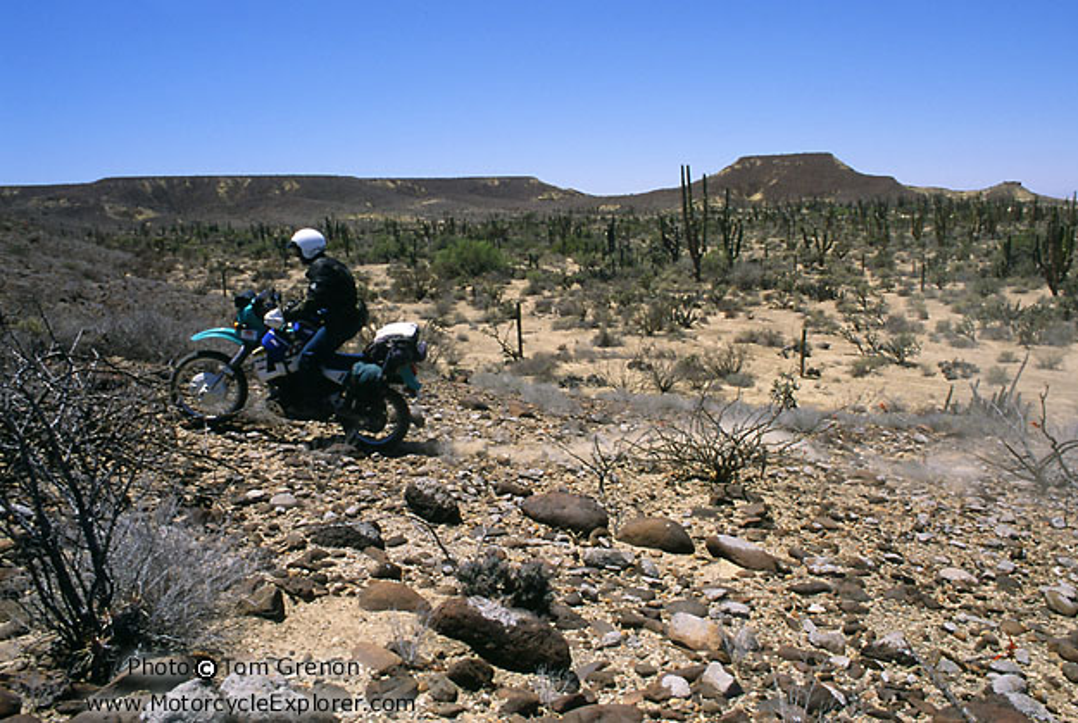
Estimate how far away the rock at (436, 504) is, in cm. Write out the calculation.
Opposite edges: (403, 489), (461, 518)
True size ≈ 39.1 cm
Size in pixels = √((461 - 403)² + (518 - 489)²) = 65 px
Focal length ≈ 740 px
Distance from the camera = focal length × true size / size in pixels = 740 × 39.1 / 65 = 445.1 cm
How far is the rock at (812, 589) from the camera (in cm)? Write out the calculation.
Opposite edges: (789, 591), (830, 584)
True size ≈ 22.2 cm
Size in pixels = √((830 - 789)² + (591 - 584)²) = 42 px
Distance from the camera = focal length × true size / size in pixels = 740 × 22.2 / 42 = 391.1 cm
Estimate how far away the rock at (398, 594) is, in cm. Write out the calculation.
Opposite edges: (358, 599), (428, 602)
True size ≈ 32.0 cm
Size in pixels = √((428 - 358)² + (602 - 599)²) = 70 px
Distance from the camera = focal length × true size / size in pixels = 740 × 32.0 / 70 = 338.3 cm
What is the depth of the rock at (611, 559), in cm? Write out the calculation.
Opposite edges: (580, 557), (635, 558)
True size ≈ 30.5 cm
Size in pixels = √((635 - 580)² + (558 - 557)²) = 55 px
Distance from the camera = focal length × true size / size in pixels = 740 × 30.5 / 55 = 410.4 cm
